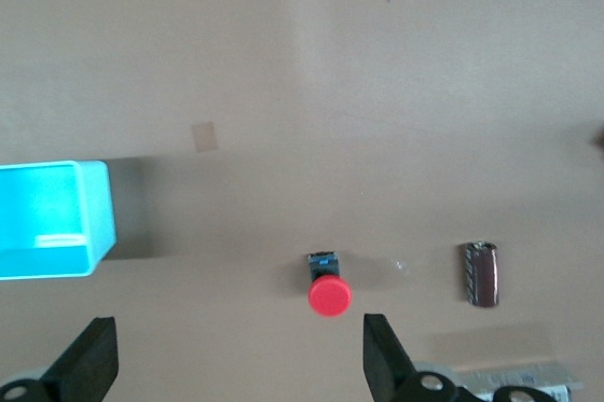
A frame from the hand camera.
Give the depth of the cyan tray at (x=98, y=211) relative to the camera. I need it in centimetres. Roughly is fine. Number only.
41

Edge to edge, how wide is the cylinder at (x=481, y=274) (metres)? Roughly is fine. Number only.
0.03

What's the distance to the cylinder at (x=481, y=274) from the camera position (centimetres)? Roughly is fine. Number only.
43

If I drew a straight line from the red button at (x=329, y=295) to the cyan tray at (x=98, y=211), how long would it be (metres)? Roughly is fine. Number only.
0.24

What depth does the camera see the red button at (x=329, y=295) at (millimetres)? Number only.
376

